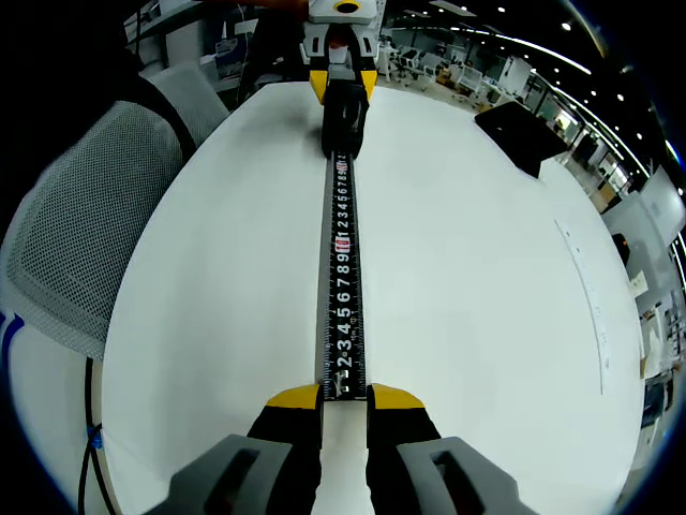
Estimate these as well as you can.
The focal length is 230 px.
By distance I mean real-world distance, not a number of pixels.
Measured point to point, pixel 483,349 and pixel 223,239 are 22.6 cm apart.
Pixel 526,204 and pixel 438,174 sit about 16.4 cm from each other.
The vector from pixel 294,250 to pixel 494,322 has a length of 17.5 cm.
Pixel 438,174 is more remote from the camera than pixel 483,349 by 9.2 cm.
In this photo, of pixel 294,250 and pixel 526,204, the more distant one is pixel 526,204.
